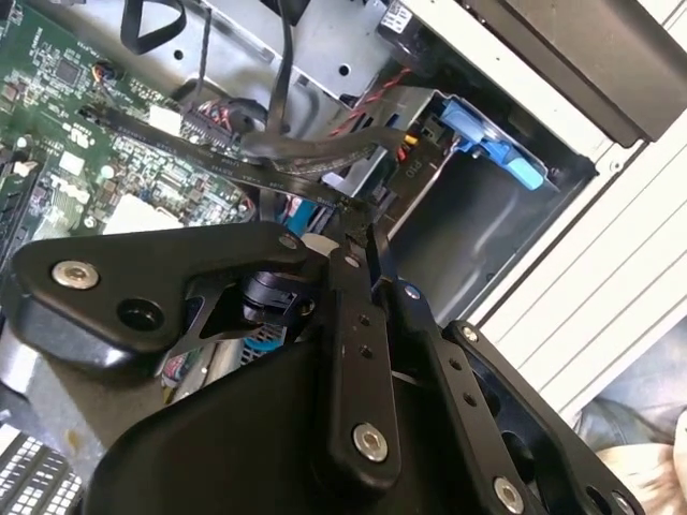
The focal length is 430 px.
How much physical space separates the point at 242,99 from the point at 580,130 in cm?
20.0

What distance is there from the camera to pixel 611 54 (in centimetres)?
13.8

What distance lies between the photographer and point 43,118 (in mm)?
270

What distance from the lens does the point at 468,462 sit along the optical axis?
0.067 meters

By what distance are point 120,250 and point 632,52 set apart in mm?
164

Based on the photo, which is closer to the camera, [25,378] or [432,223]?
[25,378]

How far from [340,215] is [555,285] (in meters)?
0.295

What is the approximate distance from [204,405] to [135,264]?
29 millimetres

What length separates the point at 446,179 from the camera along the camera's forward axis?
27.2cm

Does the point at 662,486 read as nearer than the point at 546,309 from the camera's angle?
No

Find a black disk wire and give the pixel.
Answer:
[290, 161]

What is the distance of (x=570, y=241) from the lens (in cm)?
35.7

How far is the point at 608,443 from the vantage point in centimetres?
66.1

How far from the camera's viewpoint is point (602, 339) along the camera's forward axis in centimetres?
40.1

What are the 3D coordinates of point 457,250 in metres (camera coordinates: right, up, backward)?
(0.060, 0.003, -0.221)

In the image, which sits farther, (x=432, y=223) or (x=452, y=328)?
(x=432, y=223)

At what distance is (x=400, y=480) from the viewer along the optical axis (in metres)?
0.067

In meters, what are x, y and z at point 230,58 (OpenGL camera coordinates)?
(-0.073, 0.129, -0.274)
